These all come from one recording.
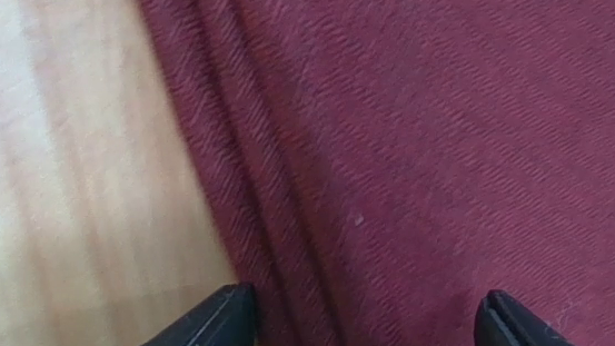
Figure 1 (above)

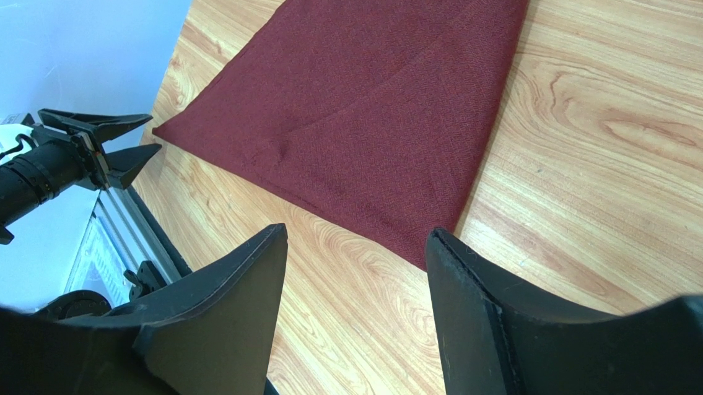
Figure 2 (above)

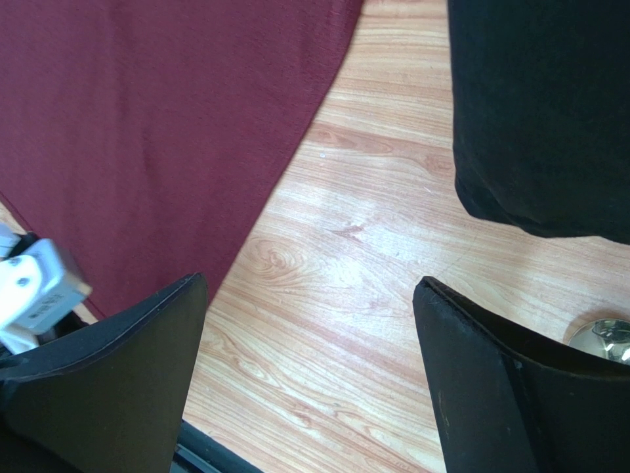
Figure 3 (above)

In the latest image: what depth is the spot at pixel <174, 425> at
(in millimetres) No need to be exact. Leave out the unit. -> 117
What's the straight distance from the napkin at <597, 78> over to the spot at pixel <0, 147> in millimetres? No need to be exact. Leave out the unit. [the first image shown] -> 148
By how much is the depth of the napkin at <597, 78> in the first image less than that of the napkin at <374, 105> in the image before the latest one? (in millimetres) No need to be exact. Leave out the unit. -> 163
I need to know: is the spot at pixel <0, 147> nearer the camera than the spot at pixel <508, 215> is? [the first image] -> yes
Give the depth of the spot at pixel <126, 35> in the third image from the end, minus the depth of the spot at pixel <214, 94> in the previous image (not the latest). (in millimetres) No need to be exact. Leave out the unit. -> -362
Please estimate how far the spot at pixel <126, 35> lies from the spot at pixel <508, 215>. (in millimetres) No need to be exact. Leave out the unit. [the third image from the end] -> 98
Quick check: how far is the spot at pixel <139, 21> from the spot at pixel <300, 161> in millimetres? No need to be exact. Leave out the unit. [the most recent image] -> 225
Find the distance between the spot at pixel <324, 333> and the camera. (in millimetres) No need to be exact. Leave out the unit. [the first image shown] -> 153
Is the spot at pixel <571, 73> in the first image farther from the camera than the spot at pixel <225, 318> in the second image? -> yes
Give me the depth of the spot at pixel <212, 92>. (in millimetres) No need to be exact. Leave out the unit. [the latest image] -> 353
